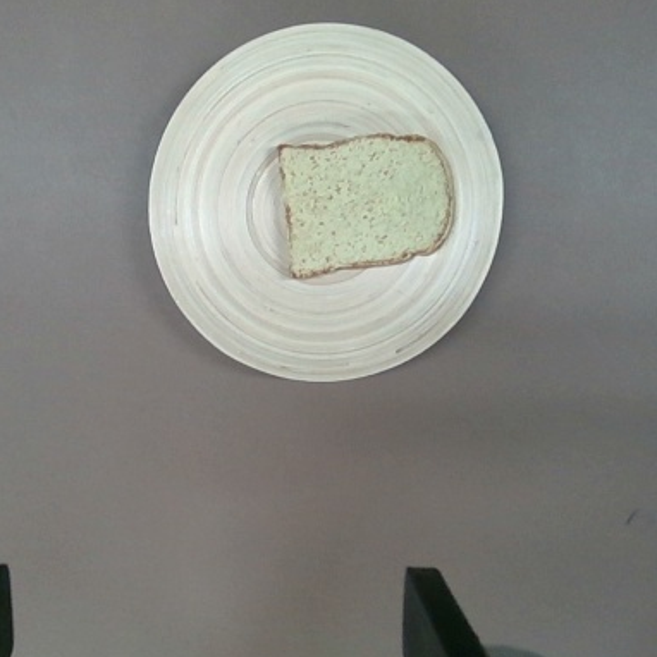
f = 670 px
In the picture, would the bread be moved right or left to get to the plate at 212,264? Format: JSON -> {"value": "left"}
Based on the image, is the bread less than 6 centimeters across? Format: JSON -> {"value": false}
